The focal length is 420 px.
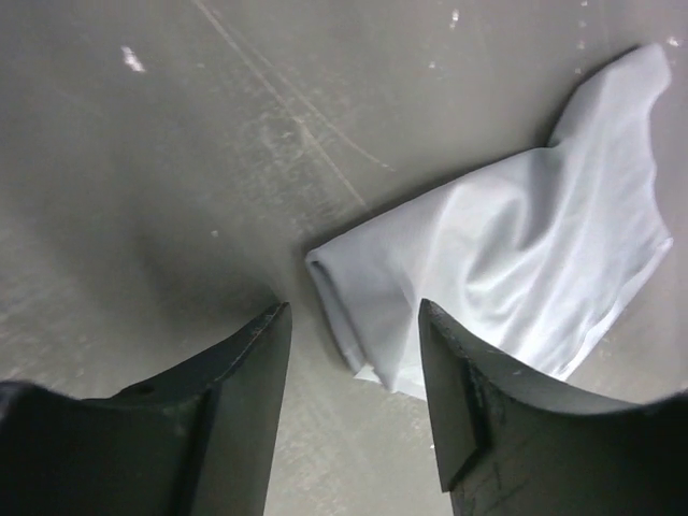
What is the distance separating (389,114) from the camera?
0.152 metres

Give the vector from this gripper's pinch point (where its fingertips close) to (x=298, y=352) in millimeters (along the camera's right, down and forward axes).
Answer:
(-20, 16, 11)

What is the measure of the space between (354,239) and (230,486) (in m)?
0.096

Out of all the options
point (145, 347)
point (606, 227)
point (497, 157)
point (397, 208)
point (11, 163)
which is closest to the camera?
point (11, 163)

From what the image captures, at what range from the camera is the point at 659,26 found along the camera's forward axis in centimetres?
22.0

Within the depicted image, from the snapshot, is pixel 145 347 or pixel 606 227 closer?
pixel 145 347

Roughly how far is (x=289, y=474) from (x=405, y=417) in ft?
0.197

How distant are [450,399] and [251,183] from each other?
0.087 meters

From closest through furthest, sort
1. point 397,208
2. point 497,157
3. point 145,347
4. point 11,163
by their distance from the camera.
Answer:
point 11,163
point 145,347
point 397,208
point 497,157

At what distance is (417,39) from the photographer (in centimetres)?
15.0

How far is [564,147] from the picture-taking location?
7.94 inches

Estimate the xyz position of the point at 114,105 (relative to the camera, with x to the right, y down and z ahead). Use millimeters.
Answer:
(-62, -41, 110)

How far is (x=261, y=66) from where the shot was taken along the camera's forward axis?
126mm

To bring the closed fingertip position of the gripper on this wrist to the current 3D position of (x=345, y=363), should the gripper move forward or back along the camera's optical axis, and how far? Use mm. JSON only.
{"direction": "forward", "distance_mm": 24}

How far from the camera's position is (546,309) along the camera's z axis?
0.775 ft

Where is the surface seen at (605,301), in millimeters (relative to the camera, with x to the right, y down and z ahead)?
(165, 28, 268)

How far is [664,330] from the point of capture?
1.076 feet

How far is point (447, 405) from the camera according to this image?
9.8 centimetres

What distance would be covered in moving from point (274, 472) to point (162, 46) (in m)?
0.157

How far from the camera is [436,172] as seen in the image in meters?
0.171

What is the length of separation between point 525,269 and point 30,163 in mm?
200

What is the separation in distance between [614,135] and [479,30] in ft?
0.374

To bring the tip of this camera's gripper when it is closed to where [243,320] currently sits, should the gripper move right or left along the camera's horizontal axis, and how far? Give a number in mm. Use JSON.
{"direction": "left", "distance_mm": 38}

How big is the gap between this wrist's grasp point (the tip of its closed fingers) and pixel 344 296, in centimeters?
1.5

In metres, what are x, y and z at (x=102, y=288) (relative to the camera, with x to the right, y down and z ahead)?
(-0.071, 0.009, 0.120)

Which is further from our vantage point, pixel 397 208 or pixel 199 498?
pixel 397 208

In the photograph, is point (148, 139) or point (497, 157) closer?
point (148, 139)
